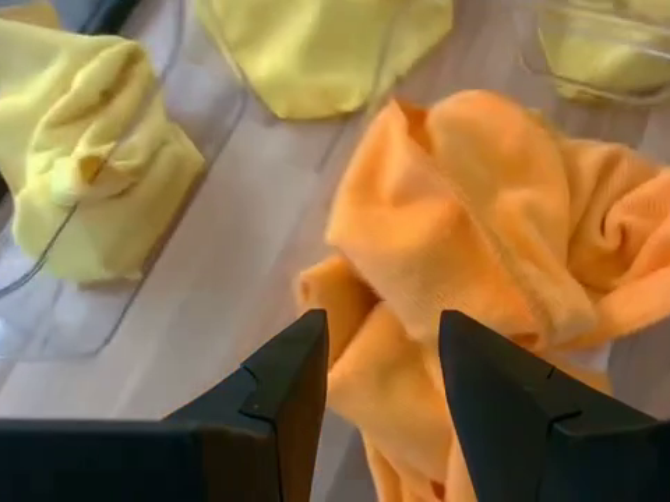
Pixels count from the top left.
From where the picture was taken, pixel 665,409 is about 21 cm away.
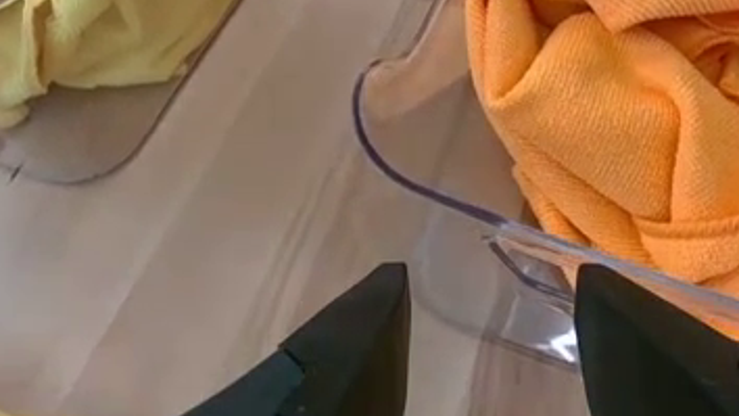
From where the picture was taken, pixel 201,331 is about 27 cm away.
